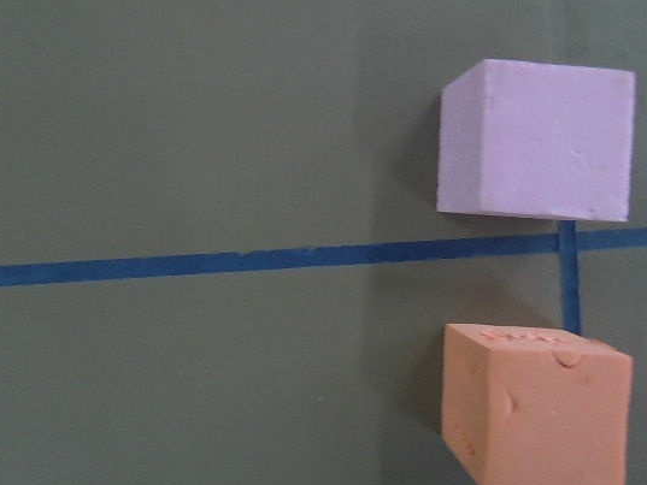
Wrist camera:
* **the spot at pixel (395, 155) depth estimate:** 11 inches
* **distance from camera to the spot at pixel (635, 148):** 11 inches
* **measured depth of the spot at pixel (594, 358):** 9 inches
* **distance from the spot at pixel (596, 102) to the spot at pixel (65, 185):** 9 inches
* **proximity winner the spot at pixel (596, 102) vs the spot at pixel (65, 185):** The spot at pixel (596, 102)
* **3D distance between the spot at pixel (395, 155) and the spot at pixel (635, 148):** 5 inches
